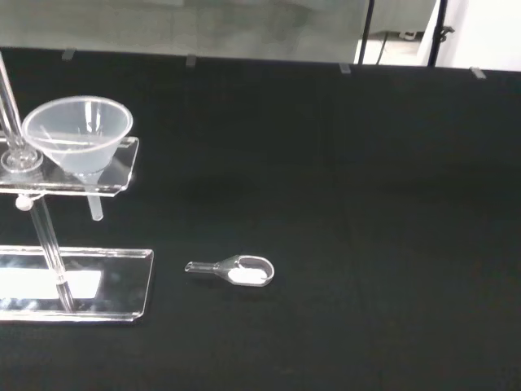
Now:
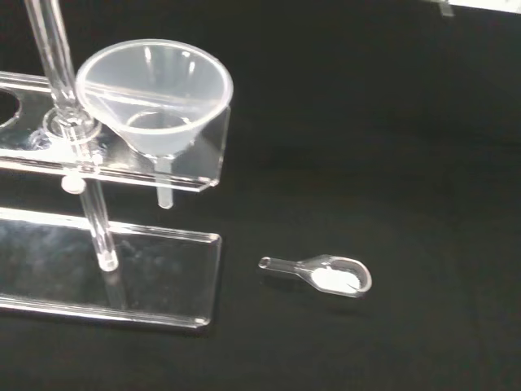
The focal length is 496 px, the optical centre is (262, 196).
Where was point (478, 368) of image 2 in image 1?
[359, 329]
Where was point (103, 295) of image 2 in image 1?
[56, 302]
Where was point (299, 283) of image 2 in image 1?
[218, 281]
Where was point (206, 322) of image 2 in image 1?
[140, 314]
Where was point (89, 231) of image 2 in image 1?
[43, 255]
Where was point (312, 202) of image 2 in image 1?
[229, 220]
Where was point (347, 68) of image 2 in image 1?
[259, 118]
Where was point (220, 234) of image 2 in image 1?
[153, 249]
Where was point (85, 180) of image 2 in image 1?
[34, 201]
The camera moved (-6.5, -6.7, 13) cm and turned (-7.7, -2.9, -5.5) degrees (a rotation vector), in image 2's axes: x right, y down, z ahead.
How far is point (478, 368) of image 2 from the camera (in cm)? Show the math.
In image 1: (359, 329)
Lens distortion: small
With the camera's turn undone = (359, 329) rotated by (7.7, 2.9, 5.5) degrees = (372, 270)
Shift in x = 372 - 478 = -106 px
Pixels from centre = 372 - 262 = 110 px
Depth = (focal length * move right - pixels from centre * move ahead) / shift = (496 * (-6.5) - 110 * 13) / (-106) = (-3224 - 1430) / (-106) = -4654 / (-106) = 43.9 cm
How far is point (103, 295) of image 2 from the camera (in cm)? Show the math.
In image 1: (56, 302)
Lens distortion: small
With the camera's turn undone = (56, 302) rotated by (7.7, 2.9, 5.5) degrees = (82, 214)
Shift in y = 214 - 295 = -81 px
Pixels from centre = 214 - 196 = 18 px
Depth = (focal length * move down - pixels from centre * move ahead) / shift = (496 * (-6.7) - 18 * 13) / (-81) = (-3323.2 - 234) / (-81) = -3557.2 / (-81) = 43.9 cm
